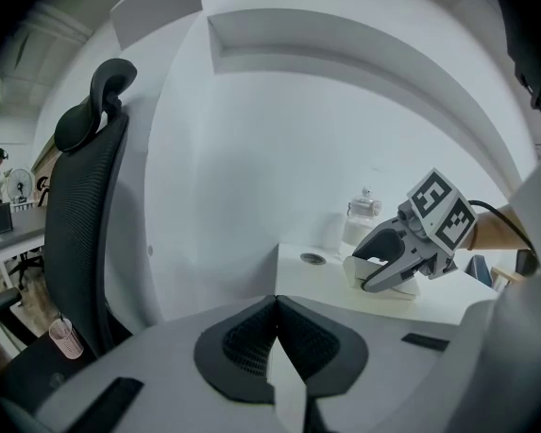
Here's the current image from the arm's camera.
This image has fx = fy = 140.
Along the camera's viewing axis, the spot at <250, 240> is 451 mm out.
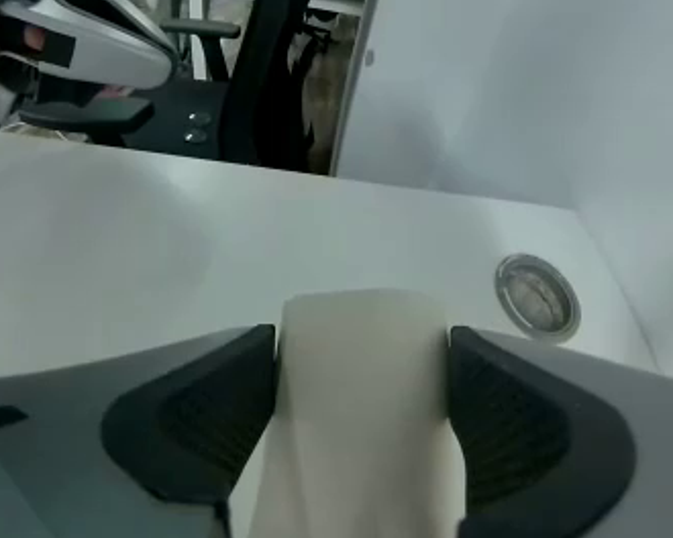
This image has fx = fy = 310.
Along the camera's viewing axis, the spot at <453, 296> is 180 mm out.
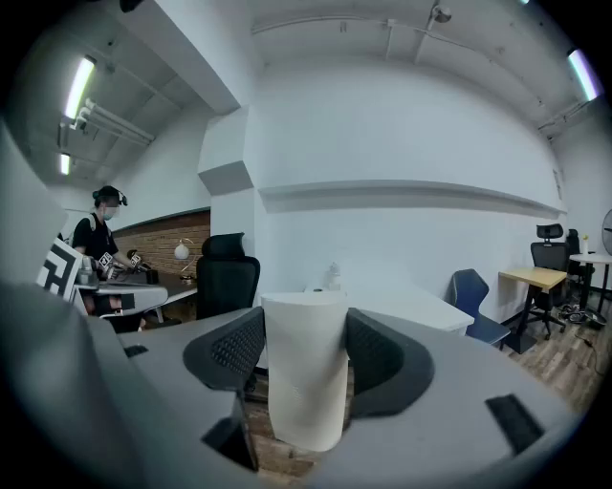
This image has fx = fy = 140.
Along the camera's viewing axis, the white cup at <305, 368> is 76 mm out.
